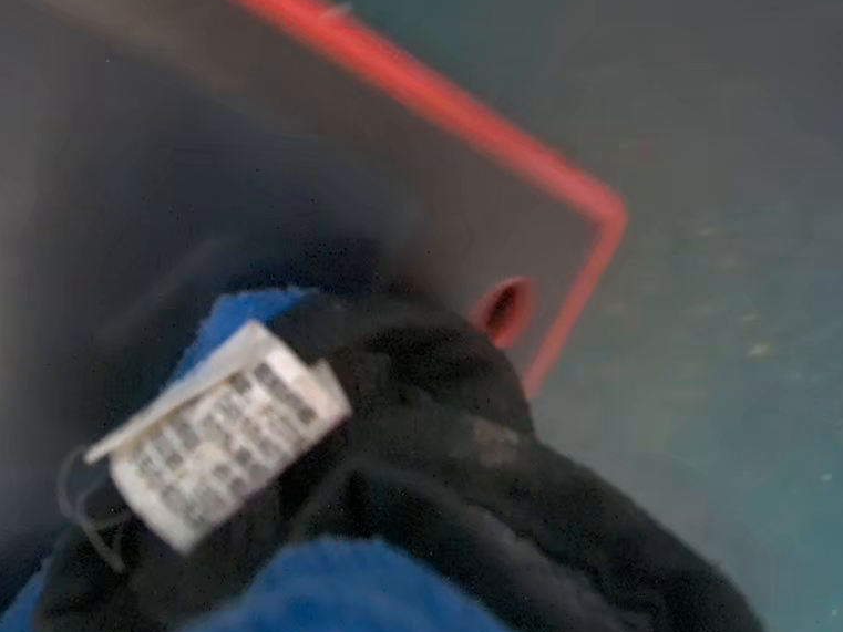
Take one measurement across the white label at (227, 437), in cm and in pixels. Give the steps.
True size: about 1.2 cm
Edge pixels: (180, 380), (266, 484)
Size in pixels = sqrt((266 - 180)^2 + (484 - 380)^2) = 135 px
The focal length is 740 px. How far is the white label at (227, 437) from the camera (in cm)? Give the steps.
Depth = focal length * true size / size in pixels = 740 * 1.2 / 135 = 6.6 cm
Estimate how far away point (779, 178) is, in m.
0.116
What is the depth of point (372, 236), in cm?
9.9
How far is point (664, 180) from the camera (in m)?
0.110
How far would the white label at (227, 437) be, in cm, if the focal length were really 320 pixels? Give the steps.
Depth = focal length * true size / size in pixels = 320 * 1.2 / 135 = 2.8 cm
